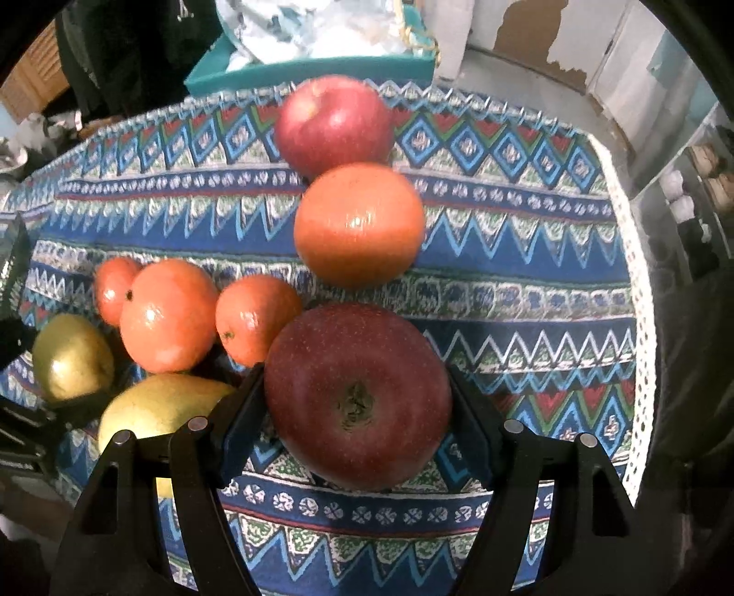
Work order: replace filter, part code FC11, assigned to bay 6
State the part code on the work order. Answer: FC11
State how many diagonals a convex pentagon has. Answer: A convex pentagon has five diagonals.
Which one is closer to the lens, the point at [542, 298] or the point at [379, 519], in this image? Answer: Pretty sure it's the point at [379, 519].
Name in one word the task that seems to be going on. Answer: Grasping
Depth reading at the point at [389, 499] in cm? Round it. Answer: Approximately 12 cm.
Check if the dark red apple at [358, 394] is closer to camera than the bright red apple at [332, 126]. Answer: Yes.
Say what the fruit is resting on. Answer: A patterned blue cloth
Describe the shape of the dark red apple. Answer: The dark red apple is round.
